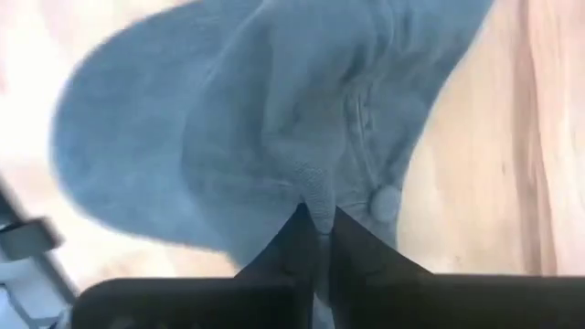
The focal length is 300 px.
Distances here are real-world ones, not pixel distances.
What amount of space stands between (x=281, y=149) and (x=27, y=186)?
206 mm

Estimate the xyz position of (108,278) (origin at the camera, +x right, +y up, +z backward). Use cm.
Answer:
(-14.7, -9.1, -23.5)

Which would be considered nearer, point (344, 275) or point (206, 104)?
point (344, 275)

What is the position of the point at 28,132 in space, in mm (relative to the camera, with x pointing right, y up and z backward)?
(-172, 22, -192)

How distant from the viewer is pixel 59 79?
173 millimetres

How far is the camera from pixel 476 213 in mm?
163

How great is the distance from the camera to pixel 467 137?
0.489ft

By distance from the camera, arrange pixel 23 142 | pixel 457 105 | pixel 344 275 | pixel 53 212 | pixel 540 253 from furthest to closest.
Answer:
pixel 53 212 > pixel 23 142 > pixel 540 253 > pixel 457 105 > pixel 344 275

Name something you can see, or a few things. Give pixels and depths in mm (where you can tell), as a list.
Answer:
- top button (388, 203): 143 mm
- crown (315, 196)

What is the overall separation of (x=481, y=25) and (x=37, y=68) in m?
0.238

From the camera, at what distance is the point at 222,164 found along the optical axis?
0.449 feet

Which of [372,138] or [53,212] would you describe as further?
[53,212]

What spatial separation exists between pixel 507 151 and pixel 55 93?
257 millimetres

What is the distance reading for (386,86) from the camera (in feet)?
0.433

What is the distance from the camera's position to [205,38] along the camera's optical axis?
139mm

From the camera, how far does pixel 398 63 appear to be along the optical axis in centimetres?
12.9

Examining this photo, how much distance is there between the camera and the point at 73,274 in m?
0.239

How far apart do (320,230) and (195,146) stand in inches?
3.13
